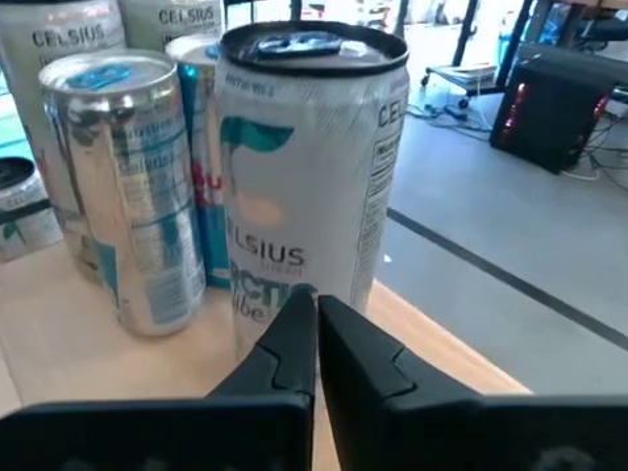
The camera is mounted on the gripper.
[request] Give the depth of the white can @ [290, 269] relative to the camera.
(1) 0.136 m (2) 0.330 m (3) 0.212 m
[reply] (1) 0.136 m
[request] Next: depth of the point at [606, 146] minus depth of the point at [533, 384].
(1) 2.327 m (2) 1.379 m
[reply] (2) 1.379 m
[request] Estimate the camera's range to the point at [491, 154].
(1) 2.632 m (2) 1.230 m (3) 5.628 m (4) 0.575 m
[reply] (1) 2.632 m
[request] Can you tell how far the point at [308, 259] is from the camera?
(1) 0.066 m (2) 0.134 m (3) 0.033 m (4) 0.016 m
[reply] (2) 0.134 m
[request] Let me know how far beyond the point at [321, 176] the point at [470, 367] sits along the viewing direction.
(1) 0.055 m (2) 0.448 m (3) 0.111 m (4) 0.223 m
[reply] (3) 0.111 m
[request] For this image, determine the depth of the point at [344, 404].
(1) 0.256 m (2) 0.043 m (3) 0.078 m (4) 0.141 m
[reply] (3) 0.078 m
[request] Measure the straight-line distance from the point at [308, 259] to the white can @ [290, 269].
[reply] 0.007 m
